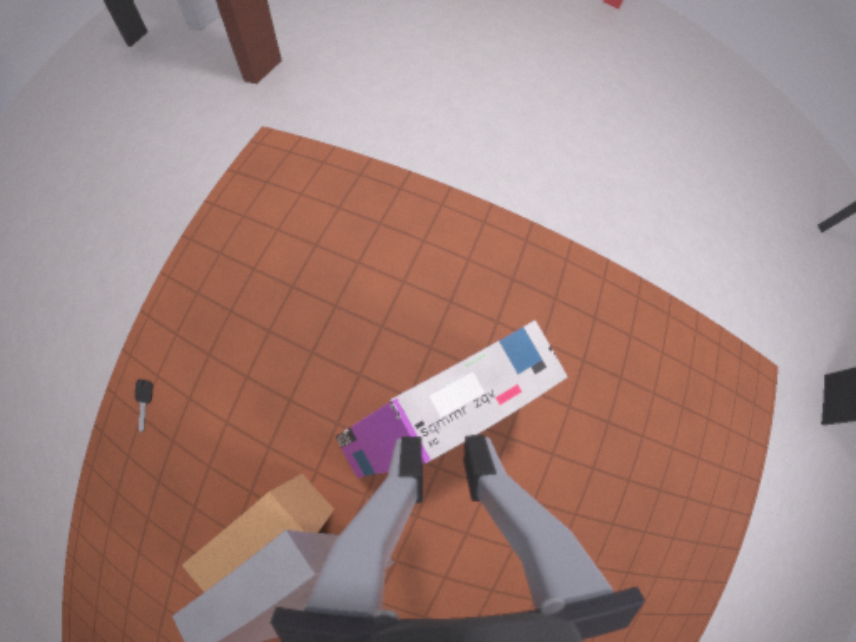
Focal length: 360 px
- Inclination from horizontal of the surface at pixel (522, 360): 0 deg
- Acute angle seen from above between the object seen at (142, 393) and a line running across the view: 89 deg
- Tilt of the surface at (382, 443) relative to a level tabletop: 62 deg
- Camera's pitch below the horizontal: 74 deg
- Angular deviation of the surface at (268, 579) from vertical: 65 deg
